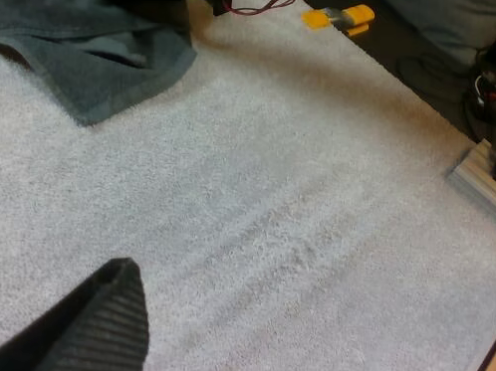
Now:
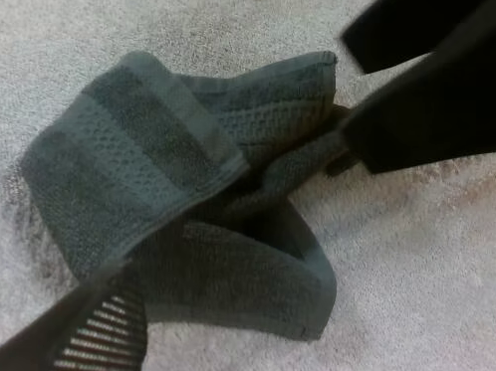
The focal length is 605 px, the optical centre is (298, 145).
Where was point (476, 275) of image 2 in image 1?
[359, 349]
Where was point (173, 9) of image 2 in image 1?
[6, 162]
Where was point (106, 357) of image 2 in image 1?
on the gripper
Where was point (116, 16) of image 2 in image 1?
out of view
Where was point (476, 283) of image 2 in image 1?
[361, 358]
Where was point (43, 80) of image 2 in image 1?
out of view
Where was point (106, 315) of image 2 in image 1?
on the gripper
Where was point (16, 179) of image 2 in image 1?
out of view
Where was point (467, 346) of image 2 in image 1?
out of view
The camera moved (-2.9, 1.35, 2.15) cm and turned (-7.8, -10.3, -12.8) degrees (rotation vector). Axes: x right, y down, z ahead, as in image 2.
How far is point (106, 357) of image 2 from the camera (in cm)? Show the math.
In image 1: it moves with the camera, so can't triangulate
Depth by eye ≈ 8.5 cm
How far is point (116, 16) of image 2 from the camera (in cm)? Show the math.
In image 1: out of view, so can't triangulate
Depth by eye ≈ 43.2 cm
